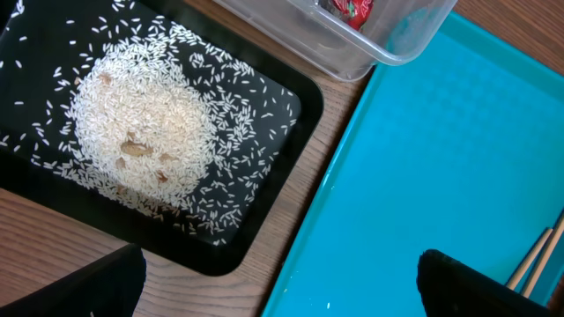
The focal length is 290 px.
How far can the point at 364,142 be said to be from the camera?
283 mm

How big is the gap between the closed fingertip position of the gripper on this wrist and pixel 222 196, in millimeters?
183

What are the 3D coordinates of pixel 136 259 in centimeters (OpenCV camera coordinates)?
(-4.7, 3.2, 9.0)

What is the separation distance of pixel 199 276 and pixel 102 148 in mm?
149

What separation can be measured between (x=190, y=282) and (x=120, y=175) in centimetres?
12.2

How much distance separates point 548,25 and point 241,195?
0.363m

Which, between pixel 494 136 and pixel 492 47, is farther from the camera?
pixel 494 136

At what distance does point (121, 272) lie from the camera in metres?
0.082

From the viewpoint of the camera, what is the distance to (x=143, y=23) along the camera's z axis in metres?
0.242

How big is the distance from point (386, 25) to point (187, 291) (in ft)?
1.060

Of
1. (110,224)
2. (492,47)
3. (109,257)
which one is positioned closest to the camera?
(109,257)

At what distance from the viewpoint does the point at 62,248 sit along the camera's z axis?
0.258 m

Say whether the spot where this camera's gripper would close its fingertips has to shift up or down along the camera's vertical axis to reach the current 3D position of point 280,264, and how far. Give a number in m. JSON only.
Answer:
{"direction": "down", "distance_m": 0.073}

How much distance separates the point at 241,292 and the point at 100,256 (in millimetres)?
137

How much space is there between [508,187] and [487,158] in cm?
4.4

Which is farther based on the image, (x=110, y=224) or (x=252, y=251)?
(x=252, y=251)

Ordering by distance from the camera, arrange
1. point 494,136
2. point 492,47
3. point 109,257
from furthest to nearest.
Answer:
1. point 494,136
2. point 492,47
3. point 109,257

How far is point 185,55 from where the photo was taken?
0.820 ft

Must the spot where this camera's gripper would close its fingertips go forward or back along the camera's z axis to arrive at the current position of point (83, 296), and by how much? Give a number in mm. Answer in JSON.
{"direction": "back", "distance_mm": 28}

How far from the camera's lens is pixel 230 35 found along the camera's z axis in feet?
0.790

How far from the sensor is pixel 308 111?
26.0 cm

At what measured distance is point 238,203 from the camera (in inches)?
10.75

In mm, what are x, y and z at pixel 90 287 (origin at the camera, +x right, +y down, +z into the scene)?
(-47, 31, 69)

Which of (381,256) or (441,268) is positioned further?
(381,256)

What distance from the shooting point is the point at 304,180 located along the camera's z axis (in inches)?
11.12

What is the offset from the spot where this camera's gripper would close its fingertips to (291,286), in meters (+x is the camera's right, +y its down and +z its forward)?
(0.009, 0.096, 0.196)

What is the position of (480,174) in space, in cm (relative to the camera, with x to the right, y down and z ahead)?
(21.3, 1.7, 30.6)
